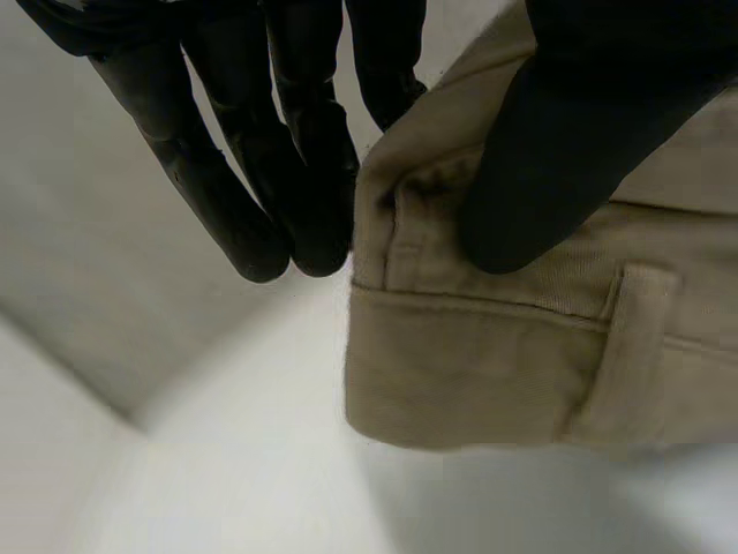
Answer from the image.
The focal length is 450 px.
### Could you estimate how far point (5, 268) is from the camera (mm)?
Around 543 millimetres.

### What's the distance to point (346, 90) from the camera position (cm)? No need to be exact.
Around 60 centimetres.

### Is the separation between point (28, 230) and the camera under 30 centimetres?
No.

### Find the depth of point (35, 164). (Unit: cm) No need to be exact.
Around 52 centimetres.

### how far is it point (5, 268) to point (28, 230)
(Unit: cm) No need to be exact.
Around 6 centimetres.

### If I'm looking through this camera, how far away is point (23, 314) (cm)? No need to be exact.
Around 56 centimetres.

